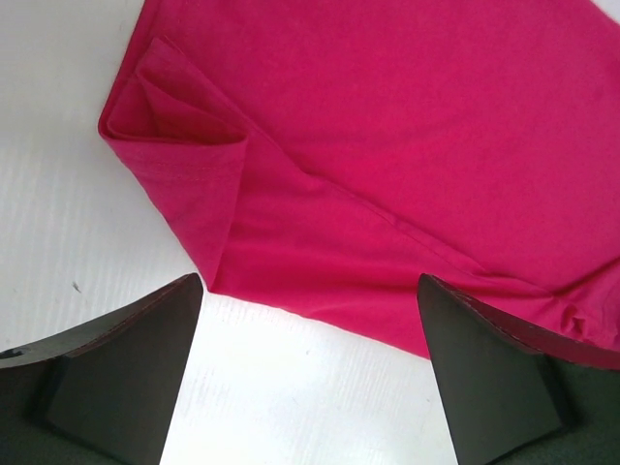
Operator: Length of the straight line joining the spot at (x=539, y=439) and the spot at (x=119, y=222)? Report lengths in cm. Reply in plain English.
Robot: As the crow flies, the spot at (x=539, y=439) to the spot at (x=119, y=222) is 23.5 cm.
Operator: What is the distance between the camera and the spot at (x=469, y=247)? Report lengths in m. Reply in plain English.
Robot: In camera coordinates, the spot at (x=469, y=247) has a depth of 0.301 m.
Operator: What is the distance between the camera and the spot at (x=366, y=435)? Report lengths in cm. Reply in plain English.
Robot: The estimated depth of the spot at (x=366, y=435) from the camera is 31.7 cm.
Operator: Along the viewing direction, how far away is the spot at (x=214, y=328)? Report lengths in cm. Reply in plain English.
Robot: The spot at (x=214, y=328) lies at roughly 26.6 cm from the camera.
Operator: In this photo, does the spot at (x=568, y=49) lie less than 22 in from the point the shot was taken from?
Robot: yes
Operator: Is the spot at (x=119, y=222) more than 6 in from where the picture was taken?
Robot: yes
